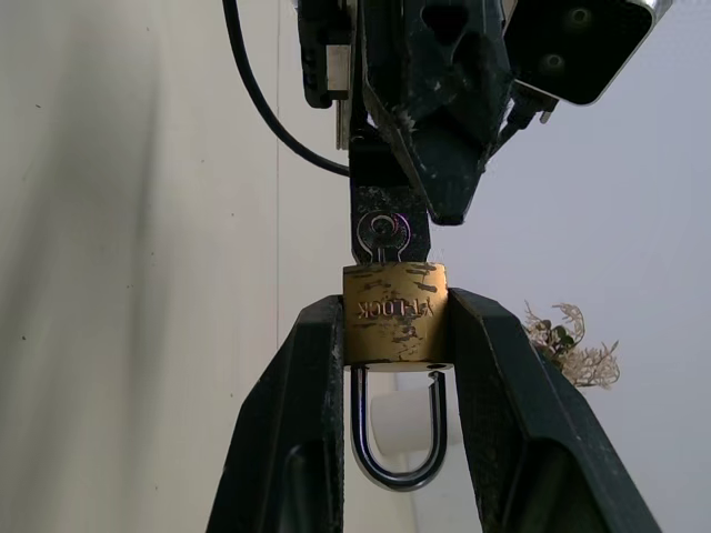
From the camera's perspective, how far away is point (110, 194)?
19.0cm

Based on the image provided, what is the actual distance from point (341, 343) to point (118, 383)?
4.95 inches

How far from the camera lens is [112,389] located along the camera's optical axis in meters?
0.167

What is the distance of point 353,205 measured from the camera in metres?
0.114

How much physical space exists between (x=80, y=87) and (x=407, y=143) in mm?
169

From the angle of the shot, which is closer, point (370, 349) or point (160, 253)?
point (370, 349)

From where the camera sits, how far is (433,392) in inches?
4.46

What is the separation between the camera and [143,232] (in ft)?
0.686

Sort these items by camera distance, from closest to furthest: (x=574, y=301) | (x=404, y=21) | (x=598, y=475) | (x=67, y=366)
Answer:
1. (x=598, y=475)
2. (x=404, y=21)
3. (x=67, y=366)
4. (x=574, y=301)

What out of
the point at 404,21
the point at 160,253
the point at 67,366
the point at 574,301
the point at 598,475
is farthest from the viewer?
the point at 574,301

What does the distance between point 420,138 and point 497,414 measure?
5.1 centimetres

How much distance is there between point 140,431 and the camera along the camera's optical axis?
0.178m

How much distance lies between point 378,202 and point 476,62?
0.144ft

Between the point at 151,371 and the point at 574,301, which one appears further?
the point at 574,301

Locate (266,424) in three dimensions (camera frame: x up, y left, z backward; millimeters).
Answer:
(-23, 12, -63)

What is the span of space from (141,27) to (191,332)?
16.6 cm

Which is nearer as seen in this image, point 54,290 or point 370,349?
point 370,349

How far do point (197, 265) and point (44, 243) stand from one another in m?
0.094

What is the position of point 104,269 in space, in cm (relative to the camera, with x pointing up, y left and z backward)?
(-0.1, 10.0, -17.8)

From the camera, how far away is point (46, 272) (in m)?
0.149

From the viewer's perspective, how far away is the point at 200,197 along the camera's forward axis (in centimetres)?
25.8

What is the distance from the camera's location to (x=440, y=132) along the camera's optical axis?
0.082 metres

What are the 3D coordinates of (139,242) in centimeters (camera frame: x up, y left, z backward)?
(1.1, 9.9, -20.5)
